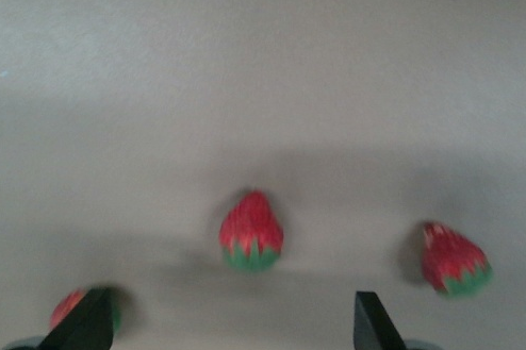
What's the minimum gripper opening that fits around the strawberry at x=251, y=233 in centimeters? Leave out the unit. 2.9
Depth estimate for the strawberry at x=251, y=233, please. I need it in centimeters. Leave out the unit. 19.2
